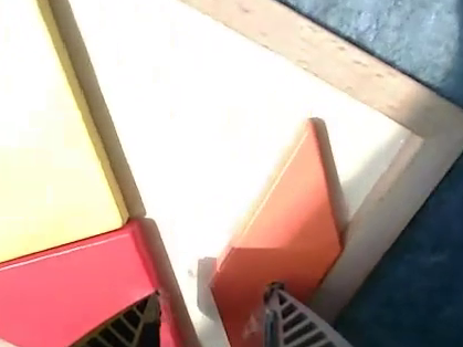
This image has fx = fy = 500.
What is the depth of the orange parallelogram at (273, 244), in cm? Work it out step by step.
Physical span ≈ 2.5 cm
Edges: (244, 225), (323, 277)
Span in pixels = √((323 - 244)² + (277 - 225)²) = 95 px
Depth = focal length · physical span / span in pixels = 500 · 2.5 / 95 = 13.2 cm
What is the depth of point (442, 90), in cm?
12.1
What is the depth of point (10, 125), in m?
0.120
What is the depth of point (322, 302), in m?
0.134
